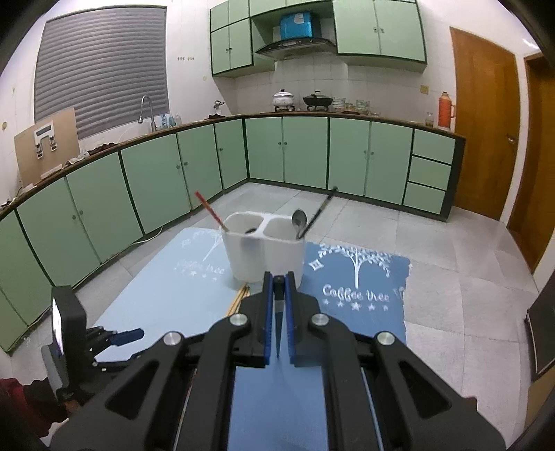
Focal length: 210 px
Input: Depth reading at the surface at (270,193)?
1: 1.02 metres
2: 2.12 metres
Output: 2
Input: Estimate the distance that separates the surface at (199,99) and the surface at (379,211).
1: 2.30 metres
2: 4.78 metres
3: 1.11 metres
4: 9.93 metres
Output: 1
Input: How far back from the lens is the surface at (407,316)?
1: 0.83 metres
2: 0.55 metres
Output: 1
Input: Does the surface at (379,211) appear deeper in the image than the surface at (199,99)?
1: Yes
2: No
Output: 2
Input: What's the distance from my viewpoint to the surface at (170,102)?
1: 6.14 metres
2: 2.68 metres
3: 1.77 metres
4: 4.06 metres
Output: 3
